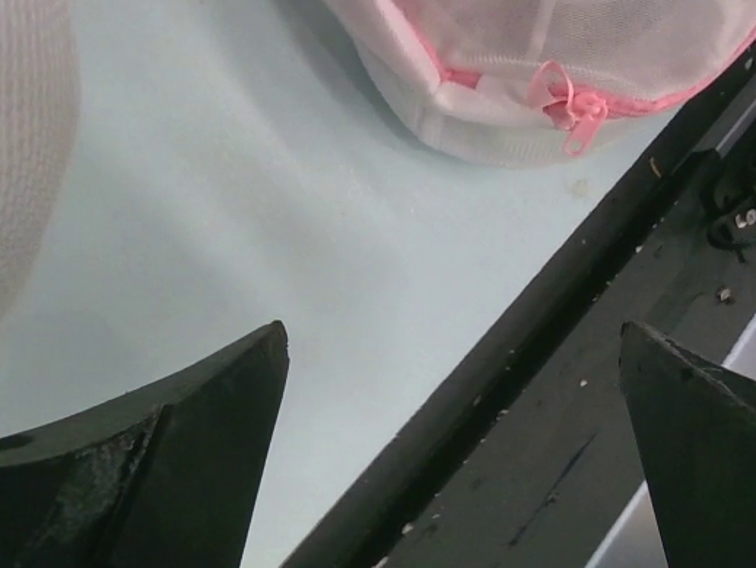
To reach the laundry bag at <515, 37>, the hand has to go right.
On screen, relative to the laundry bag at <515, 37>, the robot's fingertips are lower.
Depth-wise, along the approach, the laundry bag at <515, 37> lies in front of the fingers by 3.9 in.
